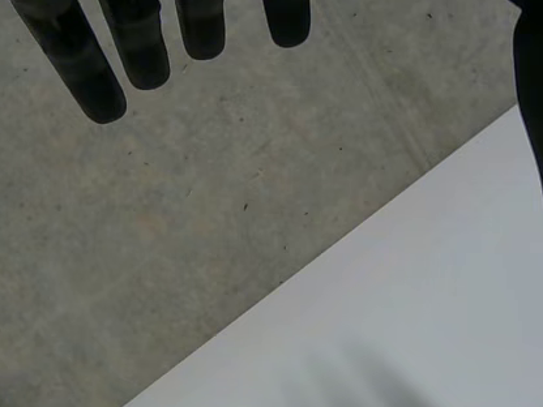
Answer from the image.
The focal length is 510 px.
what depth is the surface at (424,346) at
327 millimeters

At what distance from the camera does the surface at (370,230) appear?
575 millimeters

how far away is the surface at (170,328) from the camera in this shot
599 millimeters

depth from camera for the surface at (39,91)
549 millimeters

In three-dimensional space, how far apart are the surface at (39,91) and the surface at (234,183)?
221 millimeters

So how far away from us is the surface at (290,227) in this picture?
604 millimeters

